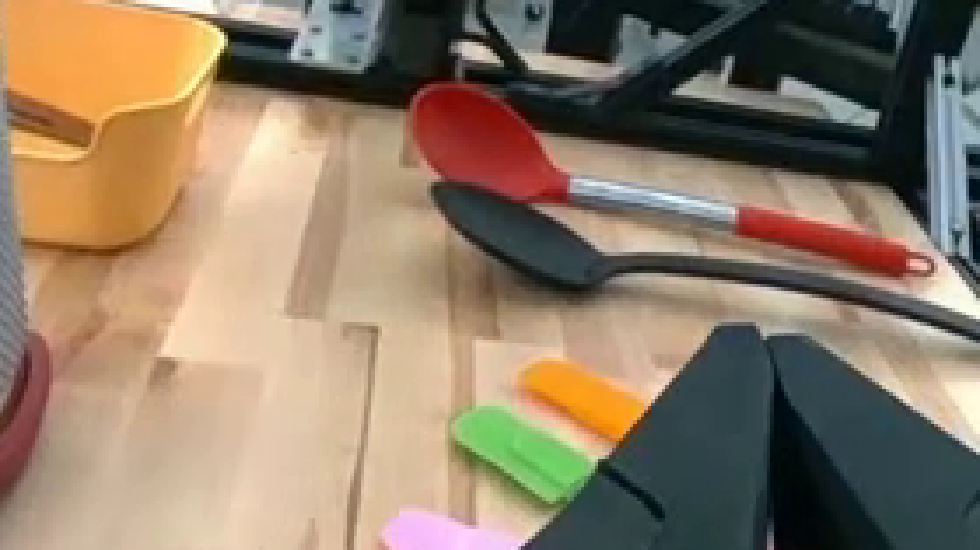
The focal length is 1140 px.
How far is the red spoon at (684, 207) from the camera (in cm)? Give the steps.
Real span ≈ 25.0 cm
Opposite edges: (410, 116), (892, 276)
Apparent span = √((892 - 410)² + (276 - 116)²) = 508 px
Depth = focal length · real span / apparent span = 1140 · 25.0 / 508 = 56.1 cm
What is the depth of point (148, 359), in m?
0.381
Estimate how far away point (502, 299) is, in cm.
46.2
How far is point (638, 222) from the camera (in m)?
0.553
